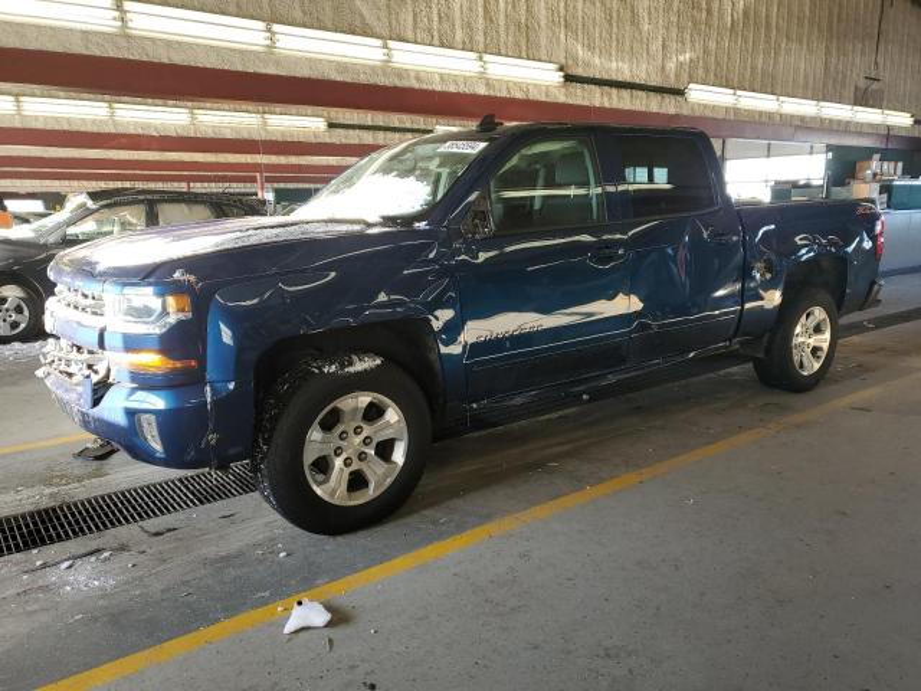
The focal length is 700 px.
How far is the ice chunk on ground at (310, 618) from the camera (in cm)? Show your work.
Edges: (284, 625), (332, 615)
True size ≈ 18.7 cm
Apparent size = √((332 − 284)² + (625 − 615)²) = 49 px
Distance from the camera = focal length × true size ÷ apparent size = 700 × 18.7 ÷ 49 = 267.1 cm
